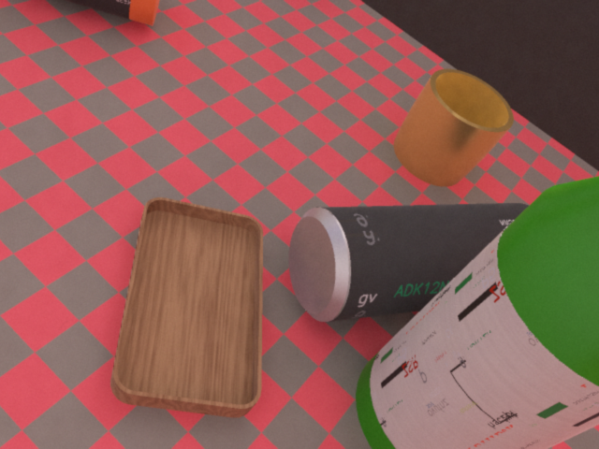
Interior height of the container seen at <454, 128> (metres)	0.050
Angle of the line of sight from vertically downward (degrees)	44
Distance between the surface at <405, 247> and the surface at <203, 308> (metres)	0.095
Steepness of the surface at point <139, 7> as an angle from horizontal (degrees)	80
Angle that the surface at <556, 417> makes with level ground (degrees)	90
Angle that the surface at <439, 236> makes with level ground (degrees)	11
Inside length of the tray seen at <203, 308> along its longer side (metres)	0.098
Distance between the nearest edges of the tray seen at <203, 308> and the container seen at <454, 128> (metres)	0.129
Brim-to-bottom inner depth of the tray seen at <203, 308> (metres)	0.009
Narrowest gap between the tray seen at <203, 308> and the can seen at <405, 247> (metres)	0.013
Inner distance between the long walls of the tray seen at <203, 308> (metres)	0.057
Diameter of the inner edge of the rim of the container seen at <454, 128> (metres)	0.050
